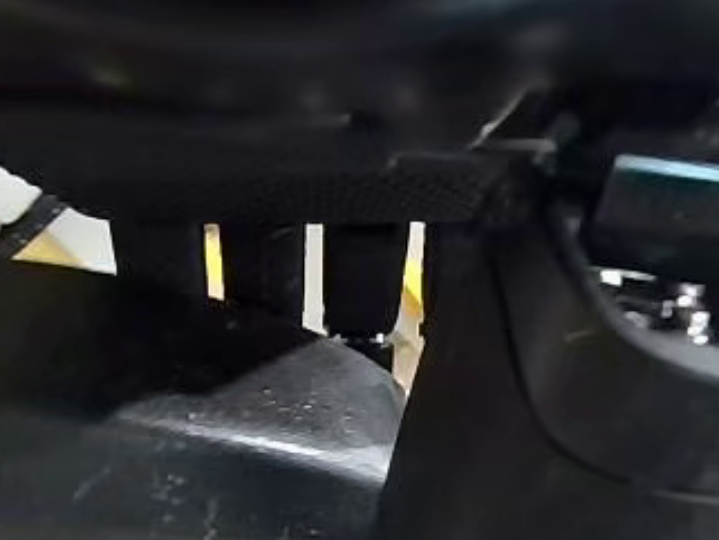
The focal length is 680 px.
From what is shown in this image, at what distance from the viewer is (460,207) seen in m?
0.075

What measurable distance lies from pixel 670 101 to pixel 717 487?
0.037 metres

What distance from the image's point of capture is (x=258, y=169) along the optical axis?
0.219ft

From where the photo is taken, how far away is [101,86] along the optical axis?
2.27 inches

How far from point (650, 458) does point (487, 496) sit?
0.059ft

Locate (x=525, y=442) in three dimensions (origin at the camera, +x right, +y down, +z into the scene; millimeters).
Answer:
(17, 18, 68)

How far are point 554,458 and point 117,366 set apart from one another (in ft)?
0.224

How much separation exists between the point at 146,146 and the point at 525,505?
53mm

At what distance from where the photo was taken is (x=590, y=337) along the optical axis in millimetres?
61

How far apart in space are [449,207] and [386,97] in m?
0.020

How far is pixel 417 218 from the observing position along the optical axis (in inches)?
3.15

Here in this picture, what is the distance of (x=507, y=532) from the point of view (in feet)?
0.241

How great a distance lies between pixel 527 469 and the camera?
2.73 inches

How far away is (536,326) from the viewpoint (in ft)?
0.215

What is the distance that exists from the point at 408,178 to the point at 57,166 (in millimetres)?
36

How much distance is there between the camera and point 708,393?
0.200 ft

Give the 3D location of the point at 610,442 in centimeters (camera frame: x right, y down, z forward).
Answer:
(2.4, 1.7, 6.4)

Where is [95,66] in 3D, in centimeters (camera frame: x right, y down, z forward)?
(-2.2, -1.6, 5.6)
